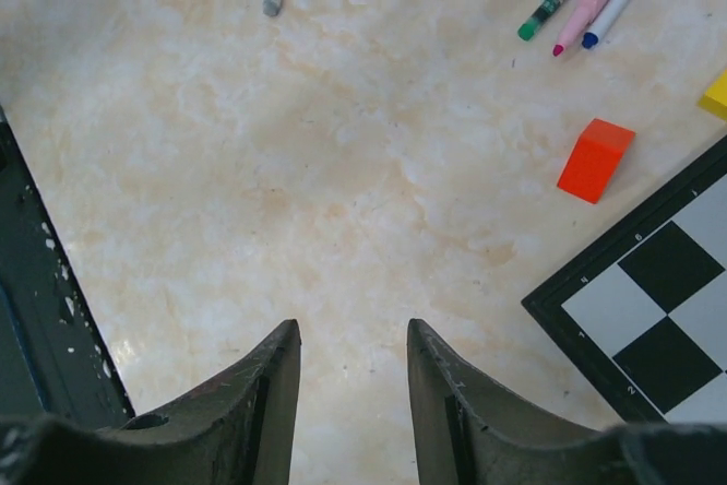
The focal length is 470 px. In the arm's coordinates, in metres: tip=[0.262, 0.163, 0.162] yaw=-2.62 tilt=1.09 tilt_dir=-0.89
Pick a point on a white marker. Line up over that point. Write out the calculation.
White marker: pixel (593, 35)
Spot straight below the gripper: (427, 345)
Gap right in the image ≈ 0.107 m
Gap up in the image ≈ 0.184 m
Image right, in the arm's axes = (cos(yaw), sin(yaw)) = (cos(-2.62), sin(-2.62)) = (-0.867, -0.498)
Image up, in the arm's axes = (-sin(yaw), cos(yaw)) = (0.498, -0.867)
Move = gap right * image right + gap up * image up = 0.107 * (-0.867, -0.498) + 0.184 * (0.498, -0.867) = (-0.001, -0.213) m
New position = tip + move = (0.262, 0.163) + (-0.001, -0.213) = (0.261, -0.050) m
Distance to move = sqrt((-0.001)^2 + (-0.213)^2) = 0.213 m
Lined up before moving (within 0.02 m)? 0.213 >= 0.02, so no
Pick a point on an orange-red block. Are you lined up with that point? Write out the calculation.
Orange-red block: pixel (599, 150)
Spot straight below the gripper: (427, 345)
Gap right in the image ≈ 0.101 m
Gap up in the image ≈ 0.104 m
Image right, in the arm's axes = (cos(yaw), sin(yaw)) = (cos(-2.62), sin(-2.62)) = (-0.867, -0.498)
Image up, in the arm's axes = (-sin(yaw), cos(yaw)) = (0.498, -0.867)
Move = gap right * image right + gap up * image up = 0.101 * (-0.867, -0.498) + 0.104 * (0.498, -0.867) = (-0.036, -0.140) m
New position = tip + move = (0.262, 0.163) + (-0.036, -0.140) = (0.226, 0.023) m
Distance to move = sqrt((-0.036)^2 + (-0.140)^2) = 0.145 m
Lined up (within 0.02 m)? 0.145 >= 0.02, so no
